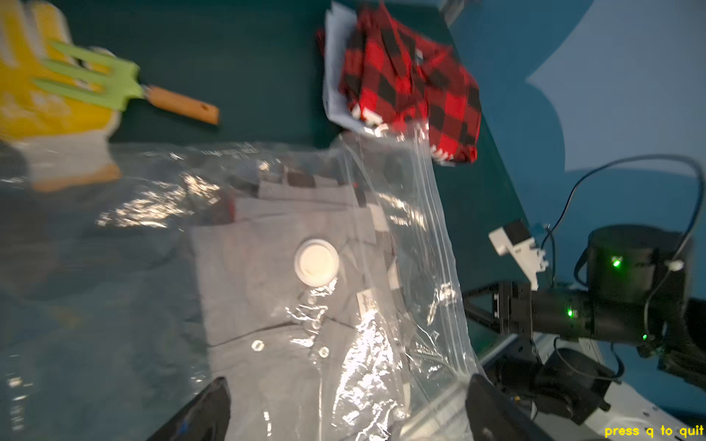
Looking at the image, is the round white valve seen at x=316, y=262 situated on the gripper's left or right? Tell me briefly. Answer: From what I can see, left.
